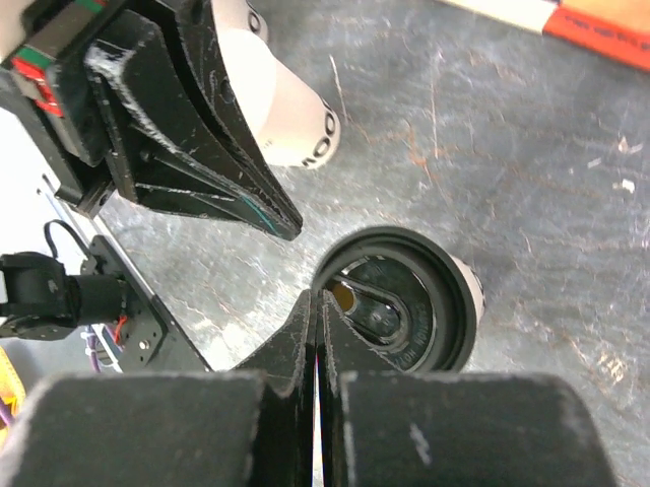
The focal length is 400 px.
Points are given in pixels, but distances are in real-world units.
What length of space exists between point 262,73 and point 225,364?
0.963ft

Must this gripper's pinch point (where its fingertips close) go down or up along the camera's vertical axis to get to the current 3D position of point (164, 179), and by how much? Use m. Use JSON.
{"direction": "up", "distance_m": 0.050}

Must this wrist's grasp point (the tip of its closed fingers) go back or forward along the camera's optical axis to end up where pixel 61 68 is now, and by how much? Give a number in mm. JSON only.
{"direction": "back", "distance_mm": 47}

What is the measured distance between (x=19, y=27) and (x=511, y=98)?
0.280 meters

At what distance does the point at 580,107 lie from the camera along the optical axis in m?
0.257

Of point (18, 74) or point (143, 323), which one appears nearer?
point (18, 74)

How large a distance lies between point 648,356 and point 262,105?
0.924 feet

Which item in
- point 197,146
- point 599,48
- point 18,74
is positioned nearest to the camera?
point 18,74

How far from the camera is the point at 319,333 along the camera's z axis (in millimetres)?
103

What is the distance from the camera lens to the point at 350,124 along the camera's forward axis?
34.9 cm

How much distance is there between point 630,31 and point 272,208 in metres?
0.241

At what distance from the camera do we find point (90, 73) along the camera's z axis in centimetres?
11.1

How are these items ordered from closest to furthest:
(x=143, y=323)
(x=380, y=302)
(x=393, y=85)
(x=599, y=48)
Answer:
(x=380, y=302) → (x=599, y=48) → (x=393, y=85) → (x=143, y=323)

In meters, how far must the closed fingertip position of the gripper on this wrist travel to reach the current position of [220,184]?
0.070

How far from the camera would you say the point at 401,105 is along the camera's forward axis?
32.4cm

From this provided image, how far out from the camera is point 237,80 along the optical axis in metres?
0.269

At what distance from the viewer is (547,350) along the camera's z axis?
0.260 m

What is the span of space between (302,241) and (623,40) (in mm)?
269

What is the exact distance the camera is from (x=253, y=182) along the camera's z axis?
17.5 cm

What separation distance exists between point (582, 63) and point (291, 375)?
29.1 centimetres

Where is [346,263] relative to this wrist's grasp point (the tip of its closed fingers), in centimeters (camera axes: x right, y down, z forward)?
(1.4, -1.1, 5.0)

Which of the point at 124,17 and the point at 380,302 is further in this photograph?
the point at 380,302

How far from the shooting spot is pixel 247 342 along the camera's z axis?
40.3 centimetres

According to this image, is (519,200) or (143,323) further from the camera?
(143,323)

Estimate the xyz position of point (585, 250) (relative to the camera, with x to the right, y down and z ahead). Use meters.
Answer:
(0.168, 0.004, 0.252)

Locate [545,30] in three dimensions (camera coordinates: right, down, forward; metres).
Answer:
(0.146, -0.140, 0.258)

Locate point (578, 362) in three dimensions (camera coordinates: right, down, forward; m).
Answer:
(0.163, 0.076, 0.251)
